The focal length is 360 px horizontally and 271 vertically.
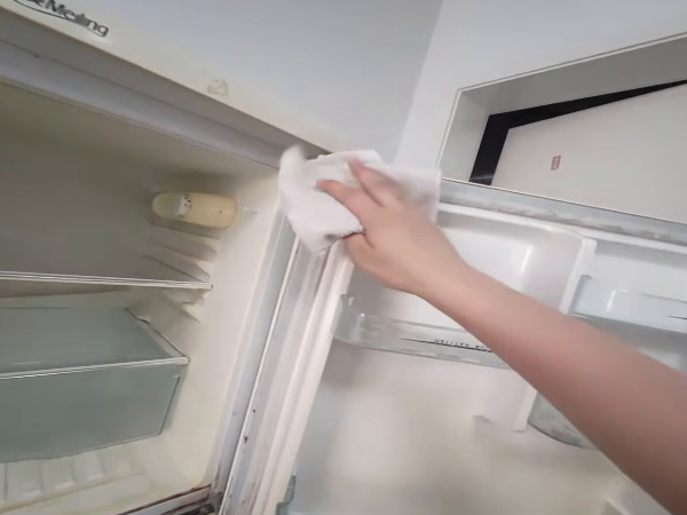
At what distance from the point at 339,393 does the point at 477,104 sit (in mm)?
1449

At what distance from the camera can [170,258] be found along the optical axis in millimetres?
598

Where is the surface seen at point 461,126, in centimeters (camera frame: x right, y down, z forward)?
(43.6, -64.1, 137.2)

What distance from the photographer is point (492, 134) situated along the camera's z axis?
1.465 metres

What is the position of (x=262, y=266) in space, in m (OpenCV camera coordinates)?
(-0.096, 0.015, 0.416)

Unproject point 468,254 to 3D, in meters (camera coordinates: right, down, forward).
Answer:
(0.131, -0.004, 0.378)

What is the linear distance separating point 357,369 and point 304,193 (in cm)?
26.0

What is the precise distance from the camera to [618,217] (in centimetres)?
38.9

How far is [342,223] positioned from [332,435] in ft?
1.081

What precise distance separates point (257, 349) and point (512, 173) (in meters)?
1.432

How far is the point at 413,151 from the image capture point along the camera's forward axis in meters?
1.378

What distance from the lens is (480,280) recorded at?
0.779 feet

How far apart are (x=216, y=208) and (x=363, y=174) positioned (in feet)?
0.839

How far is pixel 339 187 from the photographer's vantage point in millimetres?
283

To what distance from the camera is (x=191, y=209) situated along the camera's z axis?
484 millimetres

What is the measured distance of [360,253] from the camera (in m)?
0.256

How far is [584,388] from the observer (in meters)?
0.178
